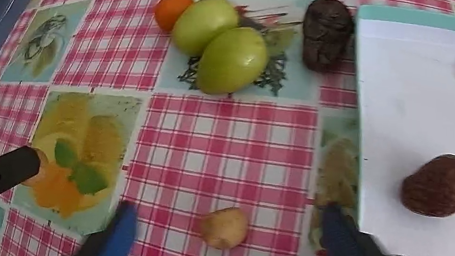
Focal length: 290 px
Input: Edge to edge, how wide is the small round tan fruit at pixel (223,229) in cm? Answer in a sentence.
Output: It measures about 2.7 cm.
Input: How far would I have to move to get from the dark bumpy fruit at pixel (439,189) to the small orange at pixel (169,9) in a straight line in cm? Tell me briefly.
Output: ~22.2 cm
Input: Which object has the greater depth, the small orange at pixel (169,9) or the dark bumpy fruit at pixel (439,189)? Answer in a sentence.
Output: My answer is the small orange.
